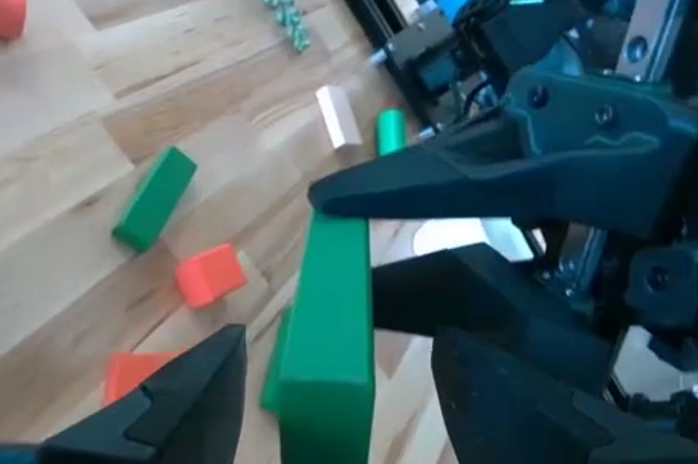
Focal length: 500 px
Say the depth of the green bar block at column 167, row 180. -> 328 millimeters
Find the true width of the green bar block at column 167, row 180. -> 25 millimeters
